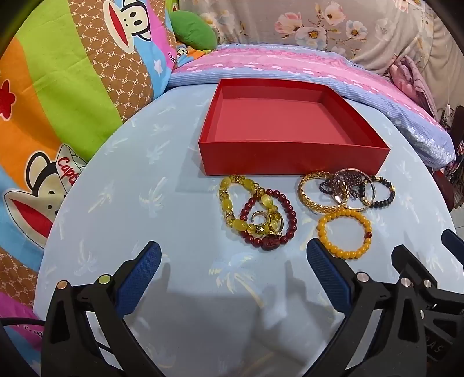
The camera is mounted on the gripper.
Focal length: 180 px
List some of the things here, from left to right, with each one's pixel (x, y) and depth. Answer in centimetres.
1. colorful cartoon pillow: [185, 54]; 59.1 cm
2. red box: [251, 126]; 28.0 cm
3. dark red bead bracelet: [268, 242]; 15.1 cm
4. yellow bead bracelet: [275, 219]; 16.6 cm
5. gold bangle: [314, 206]; 17.0 cm
6. black bead bracelet: [381, 204]; 16.4 cm

